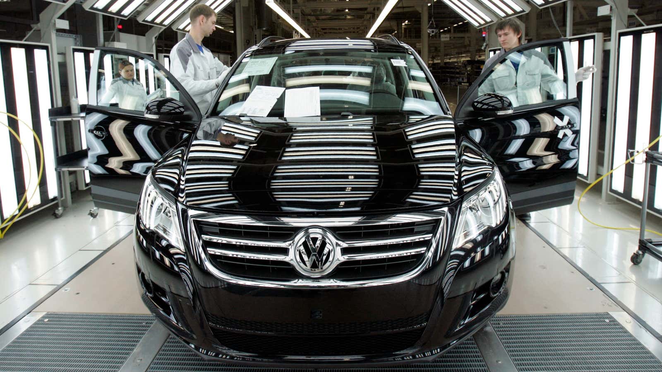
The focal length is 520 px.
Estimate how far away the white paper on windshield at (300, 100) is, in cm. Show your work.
Edge pixels: (284, 103), (320, 103)
Real span ≈ 17.7 cm
Apparent span = 320 - 284 = 36 px
Depth = focal length * real span / apparent span = 520 * 17.7 / 36 = 255.7 cm
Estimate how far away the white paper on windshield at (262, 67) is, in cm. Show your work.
Edge pixels: (242, 73), (277, 57)
Real span ≈ 21.2 cm
Apparent span = sqrt((277 - 242)^2 + (73 - 57)^2) = 38 px
Depth = focal length * real span / apparent span = 520 * 21.2 / 38 = 290.1 cm
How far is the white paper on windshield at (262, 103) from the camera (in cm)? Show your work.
Edge pixels: (239, 113), (284, 88)
Real span ≈ 25.9 cm
Apparent span = sqrt((284 - 239)^2 + (113 - 88)^2) = 51 px
Depth = focal length * real span / apparent span = 520 * 25.9 / 51 = 264.1 cm
